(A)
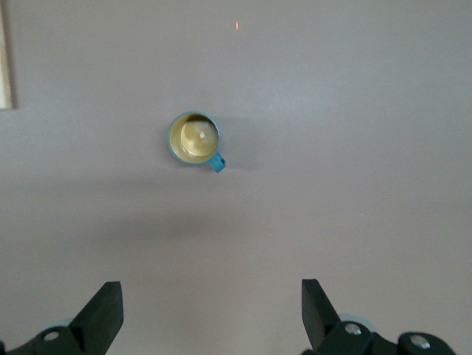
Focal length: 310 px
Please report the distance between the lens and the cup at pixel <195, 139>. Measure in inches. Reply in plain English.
About 22.3 inches from the camera.
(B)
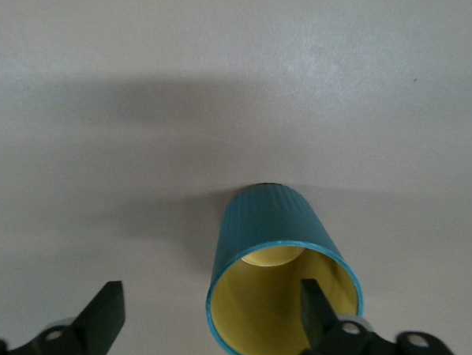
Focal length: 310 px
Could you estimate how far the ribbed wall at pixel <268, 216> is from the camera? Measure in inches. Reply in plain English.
I'd say 7.2 inches.
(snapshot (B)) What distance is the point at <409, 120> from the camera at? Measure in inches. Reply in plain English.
About 8.7 inches.
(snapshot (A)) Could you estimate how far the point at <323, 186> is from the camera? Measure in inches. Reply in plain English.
Estimated at 22.8 inches.
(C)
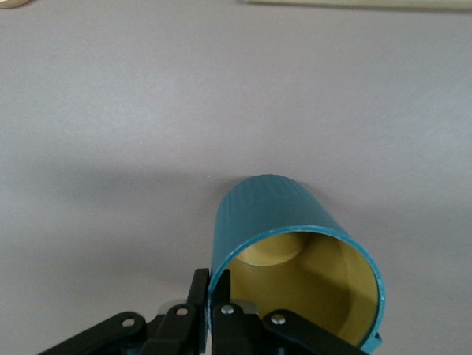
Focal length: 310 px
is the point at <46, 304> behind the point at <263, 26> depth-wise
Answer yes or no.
Yes.
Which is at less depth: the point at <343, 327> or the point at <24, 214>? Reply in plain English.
The point at <343, 327>, by the look of it.
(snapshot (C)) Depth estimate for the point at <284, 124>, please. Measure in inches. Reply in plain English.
The depth is 9.7 inches.
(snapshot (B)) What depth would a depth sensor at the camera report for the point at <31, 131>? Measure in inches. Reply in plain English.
About 9.2 inches.
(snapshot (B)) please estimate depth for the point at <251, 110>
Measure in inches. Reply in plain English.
I'd say 8.8 inches.
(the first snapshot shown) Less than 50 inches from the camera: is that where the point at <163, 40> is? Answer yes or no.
Yes.
